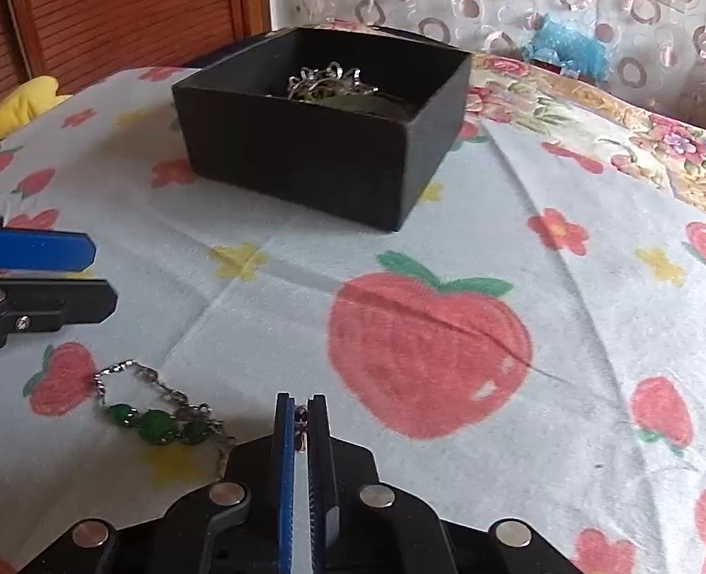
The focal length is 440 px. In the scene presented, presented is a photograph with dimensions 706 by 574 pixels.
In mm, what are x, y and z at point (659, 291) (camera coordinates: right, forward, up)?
(158, 183, -1)

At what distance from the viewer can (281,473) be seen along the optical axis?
8.4cm

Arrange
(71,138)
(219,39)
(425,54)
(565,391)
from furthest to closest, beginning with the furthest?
1. (219,39)
2. (71,138)
3. (425,54)
4. (565,391)

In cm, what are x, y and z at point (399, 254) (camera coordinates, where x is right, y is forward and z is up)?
(2.1, 19.2, 1.4)

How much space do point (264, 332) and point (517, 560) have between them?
4.82 inches

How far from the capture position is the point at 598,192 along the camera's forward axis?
23.8cm

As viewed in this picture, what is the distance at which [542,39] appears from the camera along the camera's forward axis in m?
1.575

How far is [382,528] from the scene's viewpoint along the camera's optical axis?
0.071 metres

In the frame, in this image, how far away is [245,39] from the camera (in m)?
1.179

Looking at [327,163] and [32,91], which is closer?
[327,163]

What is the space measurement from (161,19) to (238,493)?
120.2cm

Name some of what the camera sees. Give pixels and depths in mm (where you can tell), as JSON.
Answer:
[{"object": "black box", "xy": [325, 157], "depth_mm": 186}, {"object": "green-stone chain bracelet", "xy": [155, 412]}, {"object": "strawberry-print bedspread", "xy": [622, 320], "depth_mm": 170}]

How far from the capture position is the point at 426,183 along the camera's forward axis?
223 millimetres

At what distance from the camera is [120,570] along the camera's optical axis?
57mm

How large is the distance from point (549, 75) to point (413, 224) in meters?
1.230

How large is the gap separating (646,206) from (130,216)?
0.312 metres

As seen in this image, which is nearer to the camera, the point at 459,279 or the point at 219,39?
the point at 459,279

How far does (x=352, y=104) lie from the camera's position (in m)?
0.239
